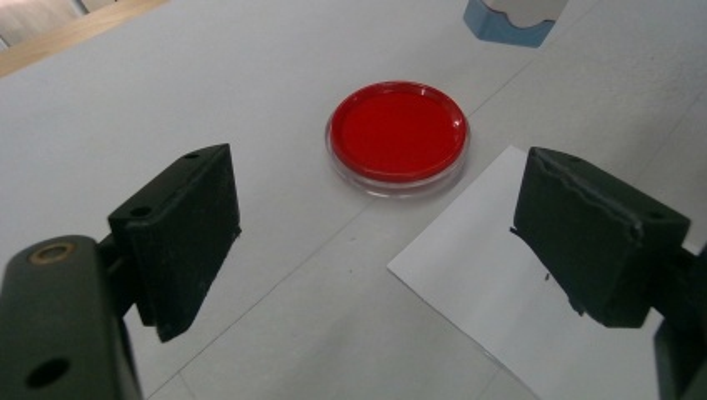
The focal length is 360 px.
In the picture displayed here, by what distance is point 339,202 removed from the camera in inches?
7.62

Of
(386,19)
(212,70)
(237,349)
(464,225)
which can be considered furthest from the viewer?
(386,19)

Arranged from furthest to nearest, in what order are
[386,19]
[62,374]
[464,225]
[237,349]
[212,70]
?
[386,19] → [212,70] → [464,225] → [237,349] → [62,374]

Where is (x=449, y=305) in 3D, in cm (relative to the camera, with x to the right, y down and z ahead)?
(4.2, 4.6, 15.7)

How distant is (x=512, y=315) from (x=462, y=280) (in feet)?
0.081

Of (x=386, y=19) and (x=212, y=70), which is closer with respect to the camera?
(x=212, y=70)

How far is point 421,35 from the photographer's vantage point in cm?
27.6

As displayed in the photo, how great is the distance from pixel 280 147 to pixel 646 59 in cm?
25.1

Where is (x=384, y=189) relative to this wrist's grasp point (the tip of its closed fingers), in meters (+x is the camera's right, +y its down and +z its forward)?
(0.012, -0.001, 0.085)

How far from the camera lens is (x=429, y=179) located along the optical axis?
0.603ft

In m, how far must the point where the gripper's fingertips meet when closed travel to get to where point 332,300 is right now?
0.076

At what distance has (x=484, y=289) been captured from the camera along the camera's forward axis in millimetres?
161

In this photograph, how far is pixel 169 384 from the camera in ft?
0.484

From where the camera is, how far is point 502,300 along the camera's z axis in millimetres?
157

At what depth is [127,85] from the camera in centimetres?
26.7

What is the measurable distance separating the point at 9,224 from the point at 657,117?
37.7 centimetres

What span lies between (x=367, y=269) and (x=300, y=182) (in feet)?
0.212

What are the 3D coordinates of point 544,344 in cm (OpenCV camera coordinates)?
(7.7, 5.8, 14.6)

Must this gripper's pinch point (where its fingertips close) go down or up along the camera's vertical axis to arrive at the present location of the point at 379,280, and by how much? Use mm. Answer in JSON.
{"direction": "down", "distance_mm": 42}

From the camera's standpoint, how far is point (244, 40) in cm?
29.0

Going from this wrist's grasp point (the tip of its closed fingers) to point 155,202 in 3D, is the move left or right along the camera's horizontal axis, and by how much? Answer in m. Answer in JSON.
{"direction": "left", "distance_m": 0.042}

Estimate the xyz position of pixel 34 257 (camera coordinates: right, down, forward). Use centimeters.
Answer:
(-5.5, 1.0, 6.2)

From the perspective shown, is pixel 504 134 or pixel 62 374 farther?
pixel 504 134

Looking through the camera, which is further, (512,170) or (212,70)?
(212,70)

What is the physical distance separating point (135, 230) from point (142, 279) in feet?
0.033

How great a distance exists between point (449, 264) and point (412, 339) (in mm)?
39

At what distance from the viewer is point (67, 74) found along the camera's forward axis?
28.0 centimetres
